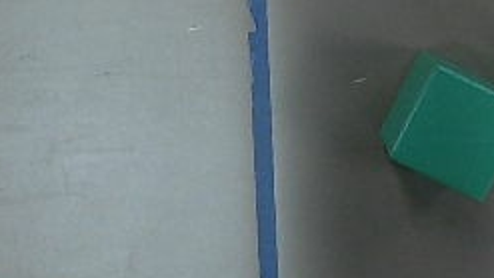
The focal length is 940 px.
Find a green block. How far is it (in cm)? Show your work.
Position in the image: (455, 125)
Endpoints: (425, 177), (478, 78)
Span in pixels = √((478 - 425)² + (177 - 78)²) = 112 px
True span ≈ 5.5 cm
Distance = focal length × true span / span in pixels = 940 × 5.5 / 112 = 46.2 cm
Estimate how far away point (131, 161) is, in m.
0.50
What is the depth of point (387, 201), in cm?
50.0
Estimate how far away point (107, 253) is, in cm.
50.6
